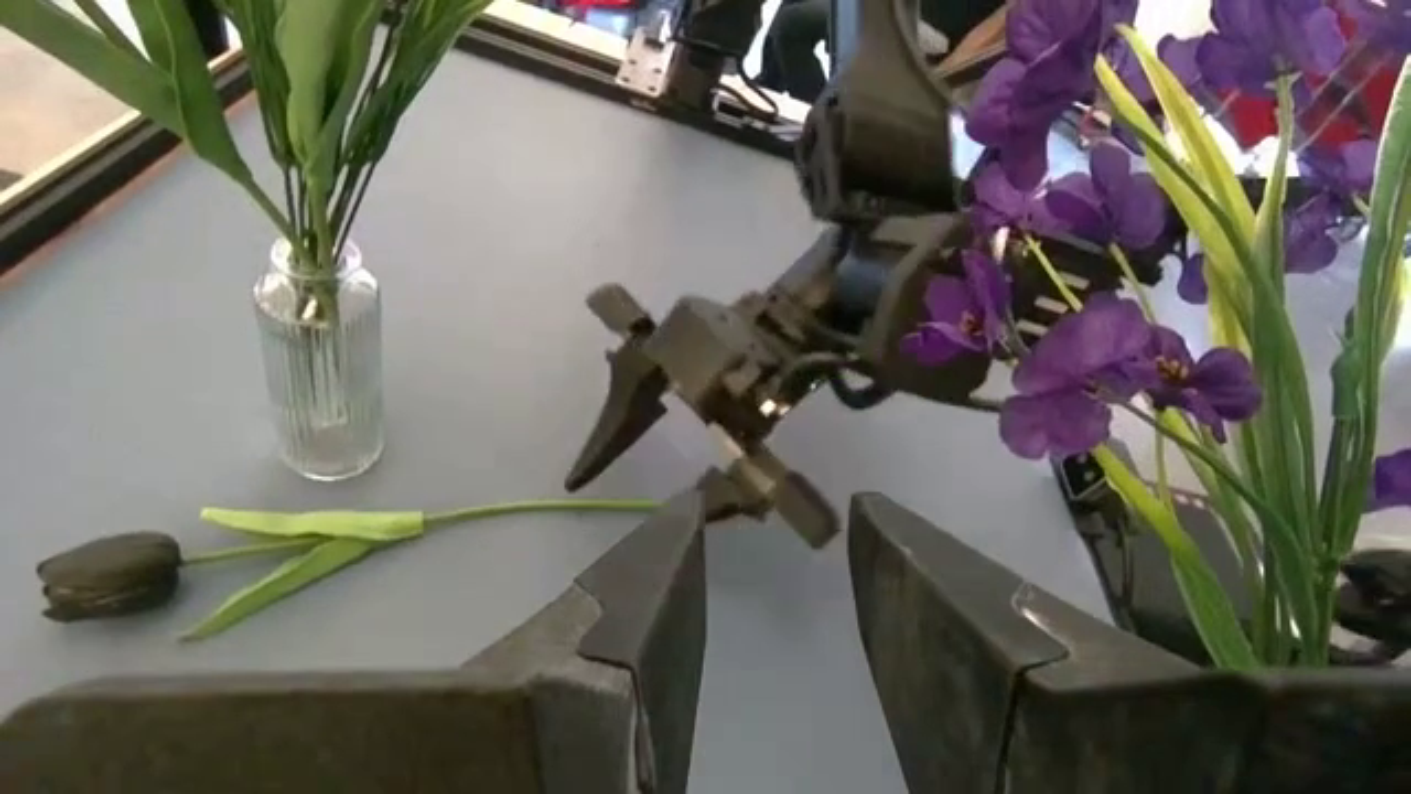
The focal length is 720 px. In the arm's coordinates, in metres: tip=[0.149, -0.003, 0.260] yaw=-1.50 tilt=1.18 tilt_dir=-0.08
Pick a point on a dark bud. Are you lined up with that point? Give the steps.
Dark bud: at (109, 576)
Going straight down, the gripper lands: below the picture
Gap right in the picture ≈ -0.191 m
Gap up in the picture ≈ 0.099 m
Picture right, in the arm's axes = (cos(yaw), sin(yaw)) = (cos(-1.50), sin(-1.50)) = (0.071, -0.997)
Picture up, in the arm's axes = (-sin(yaw), cos(yaw)) = (0.997, 0.071)
Move = gap right × picture right + gap up × picture up = -0.191 × (0.071, -0.997) + 0.099 × (0.997, 0.071) = (0.085, 0.197) m
New position = tip + move = (0.149, -0.003) + (0.085, 0.197) = (0.234, 0.194) m
Length of the move = √(0.085² + 0.197²) = 0.215 m
Lined up (within 0.02 m)? 0.215 ≥ 0.02, so no
